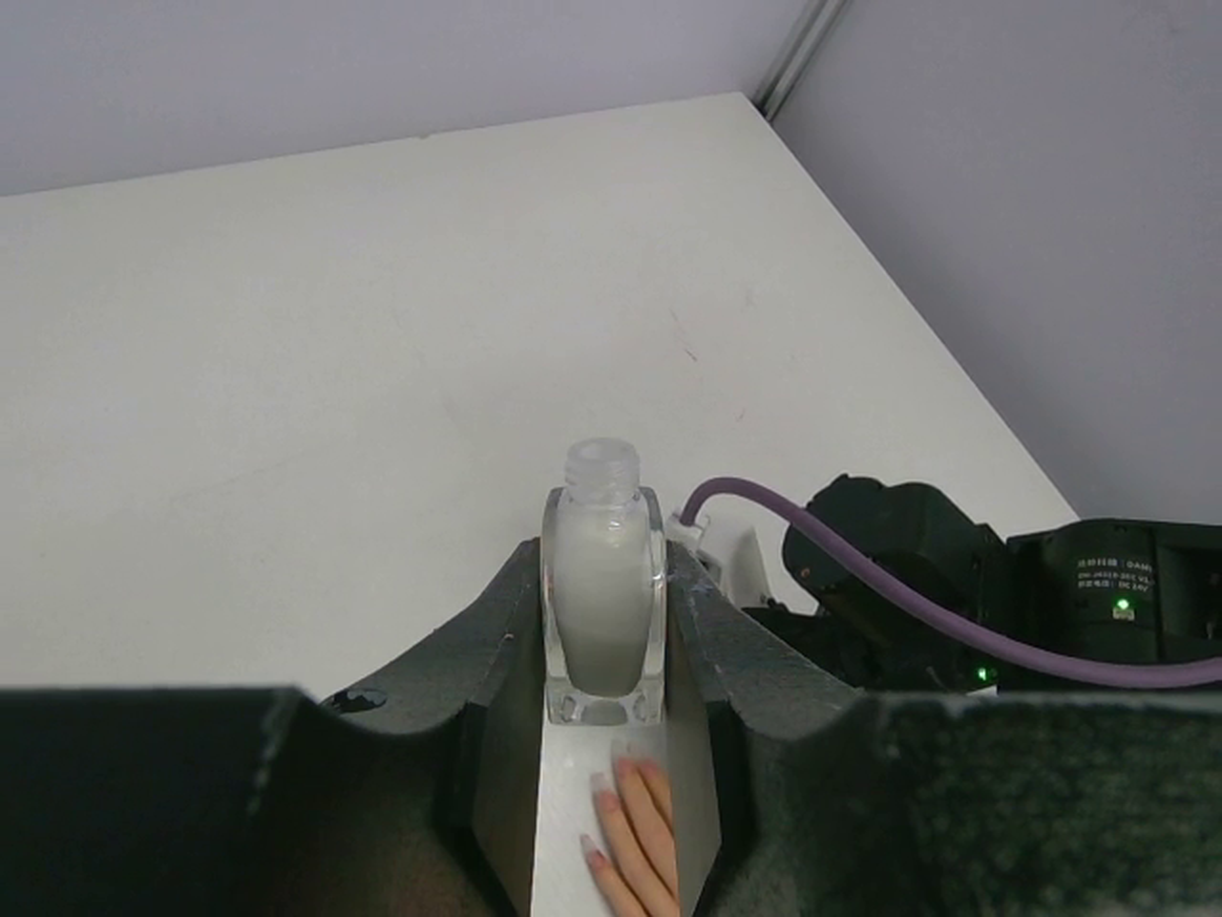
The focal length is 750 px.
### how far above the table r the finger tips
about 13.3 in

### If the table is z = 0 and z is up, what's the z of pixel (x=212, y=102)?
about 2.1 in

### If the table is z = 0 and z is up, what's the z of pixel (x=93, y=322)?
about 0.0 in

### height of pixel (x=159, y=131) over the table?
about 1.4 in

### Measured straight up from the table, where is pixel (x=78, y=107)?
about 2.3 in

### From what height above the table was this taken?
about 18.5 in

